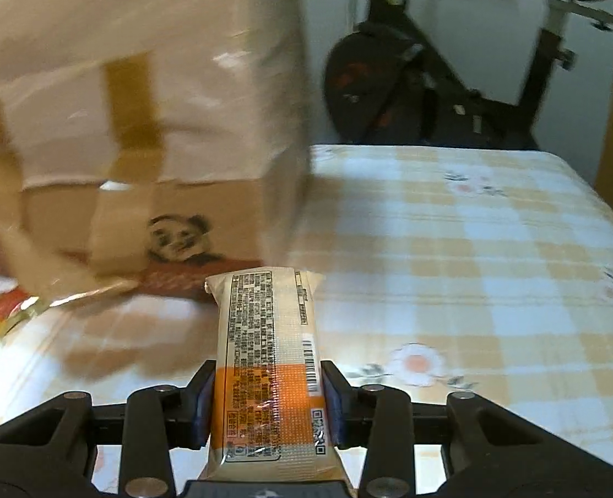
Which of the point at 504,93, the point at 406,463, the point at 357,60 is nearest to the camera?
the point at 406,463

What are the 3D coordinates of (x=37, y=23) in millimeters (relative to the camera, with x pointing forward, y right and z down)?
(156, -134, -120)

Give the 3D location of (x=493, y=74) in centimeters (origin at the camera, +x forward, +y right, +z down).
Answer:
(117.2, 62.5, -57.4)

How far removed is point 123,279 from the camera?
206mm

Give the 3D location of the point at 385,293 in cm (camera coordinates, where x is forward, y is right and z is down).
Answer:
(25.4, 5.0, 2.8)

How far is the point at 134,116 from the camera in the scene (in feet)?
0.609

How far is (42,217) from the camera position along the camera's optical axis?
0.231 meters

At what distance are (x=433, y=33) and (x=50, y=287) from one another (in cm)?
147.9

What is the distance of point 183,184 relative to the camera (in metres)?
0.206

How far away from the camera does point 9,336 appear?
0.767 ft

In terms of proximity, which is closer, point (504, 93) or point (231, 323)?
point (231, 323)

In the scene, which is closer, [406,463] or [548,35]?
[406,463]

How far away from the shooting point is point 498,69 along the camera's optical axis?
3.767 ft

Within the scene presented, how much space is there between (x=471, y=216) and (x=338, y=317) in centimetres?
16.5

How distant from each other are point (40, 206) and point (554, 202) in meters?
0.432

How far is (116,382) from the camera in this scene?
20.5 cm

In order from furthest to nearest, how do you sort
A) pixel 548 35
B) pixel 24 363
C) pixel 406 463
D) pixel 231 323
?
pixel 548 35
pixel 24 363
pixel 231 323
pixel 406 463

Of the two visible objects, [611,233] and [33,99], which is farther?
[611,233]

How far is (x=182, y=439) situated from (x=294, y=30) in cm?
25.5

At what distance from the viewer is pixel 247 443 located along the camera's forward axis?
9.5 cm

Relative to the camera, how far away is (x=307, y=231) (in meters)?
0.320

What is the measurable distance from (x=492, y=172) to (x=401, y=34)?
920 millimetres
